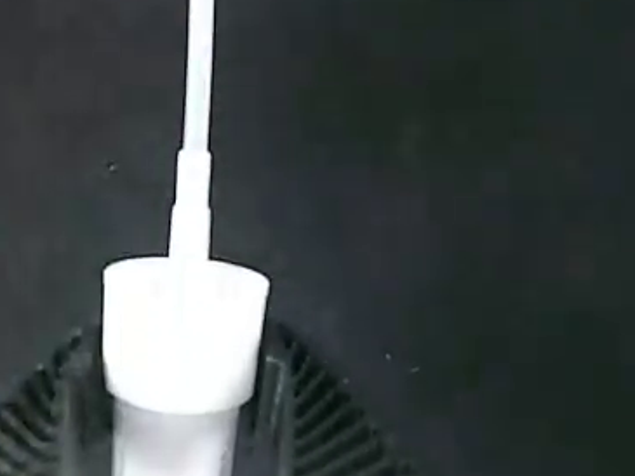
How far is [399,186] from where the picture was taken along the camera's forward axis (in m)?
0.172

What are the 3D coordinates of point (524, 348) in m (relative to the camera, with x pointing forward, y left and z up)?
(0.177, -0.044, -0.024)

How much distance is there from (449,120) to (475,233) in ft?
0.081

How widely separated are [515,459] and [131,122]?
112 millimetres

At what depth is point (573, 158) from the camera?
0.564 feet

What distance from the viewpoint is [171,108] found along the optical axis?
6.59 inches

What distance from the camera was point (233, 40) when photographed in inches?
6.54

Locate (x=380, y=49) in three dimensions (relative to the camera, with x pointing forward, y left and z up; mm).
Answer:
(168, -13, 39)

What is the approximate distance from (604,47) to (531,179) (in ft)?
0.097

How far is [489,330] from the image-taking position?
0.176 m

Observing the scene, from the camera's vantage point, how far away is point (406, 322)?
176 mm

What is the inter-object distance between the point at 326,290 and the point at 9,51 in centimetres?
8.6

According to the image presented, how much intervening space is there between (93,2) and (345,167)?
0.064 meters

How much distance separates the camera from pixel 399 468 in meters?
0.101

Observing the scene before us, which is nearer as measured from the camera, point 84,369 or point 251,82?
point 84,369

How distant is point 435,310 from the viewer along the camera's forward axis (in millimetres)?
176

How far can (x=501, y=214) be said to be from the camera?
17.3 cm

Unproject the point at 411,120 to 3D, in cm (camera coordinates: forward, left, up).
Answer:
(17.0, -2.0, 2.5)

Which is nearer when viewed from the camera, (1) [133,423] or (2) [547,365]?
(1) [133,423]

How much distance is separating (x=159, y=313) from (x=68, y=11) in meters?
0.083

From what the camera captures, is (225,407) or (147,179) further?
(147,179)
